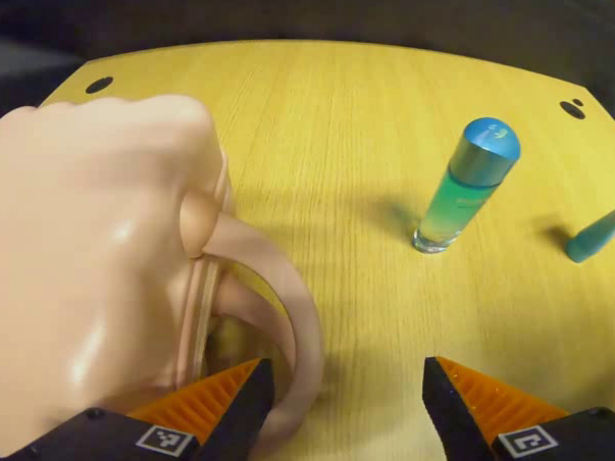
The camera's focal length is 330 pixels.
The extra depth of the surface at 533,130 over the surface at 505,423 is 11.3 inches.
In camera coordinates, the surface at 421,375 has a depth of 8.2 inches.
The surface at 461,218 is at a depth of 8.3 inches.
Given the surface at 513,19 and the surface at 406,226, the farther one from the lens is the surface at 513,19.
Measured from the camera, the surface at 344,126 is 13.6 inches away.
As the crow flies, the surface at 505,423 to the surface at 344,126 is 13.3 inches.
The direct distance between the surface at 461,218 and the surface at 533,130 works out to 11.6 inches.
